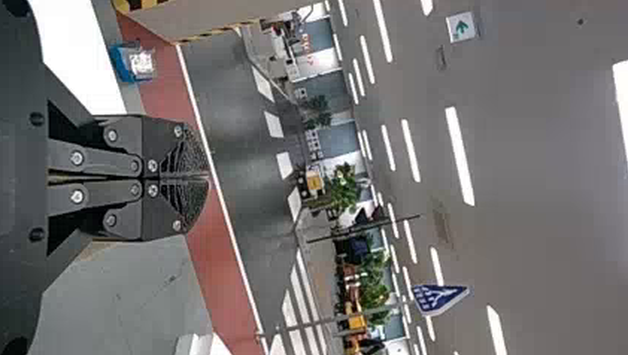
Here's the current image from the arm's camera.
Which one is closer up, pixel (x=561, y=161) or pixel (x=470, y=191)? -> Of pixel (x=561, y=161) and pixel (x=470, y=191), nearest the camera position is pixel (x=561, y=161).
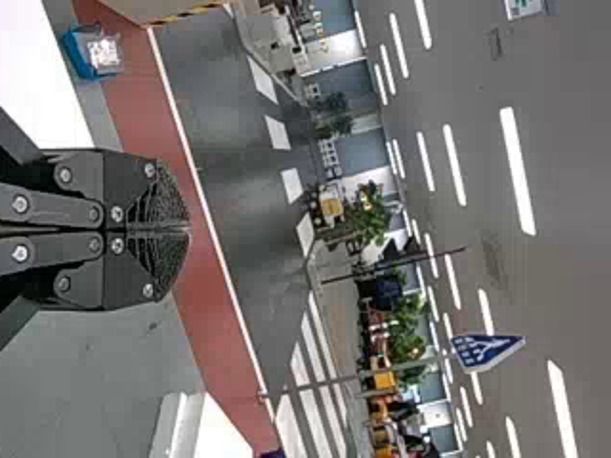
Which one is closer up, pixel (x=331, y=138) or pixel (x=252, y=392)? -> Of pixel (x=331, y=138) and pixel (x=252, y=392), nearest the camera position is pixel (x=252, y=392).
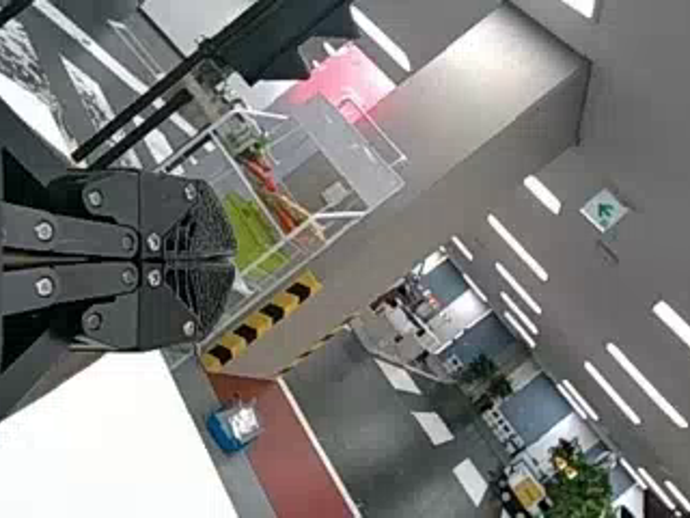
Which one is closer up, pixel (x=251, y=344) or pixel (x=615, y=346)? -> Of pixel (x=251, y=344) and pixel (x=615, y=346), nearest the camera position is pixel (x=251, y=344).
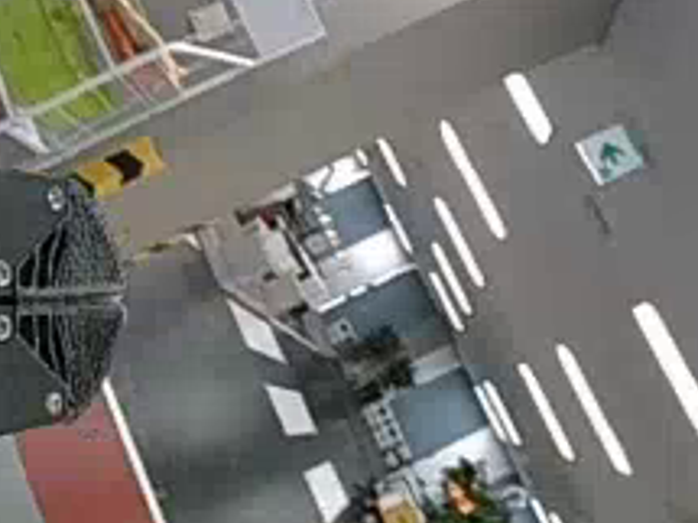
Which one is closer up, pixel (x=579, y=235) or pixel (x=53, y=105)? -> Of pixel (x=579, y=235) and pixel (x=53, y=105), nearest the camera position is pixel (x=53, y=105).
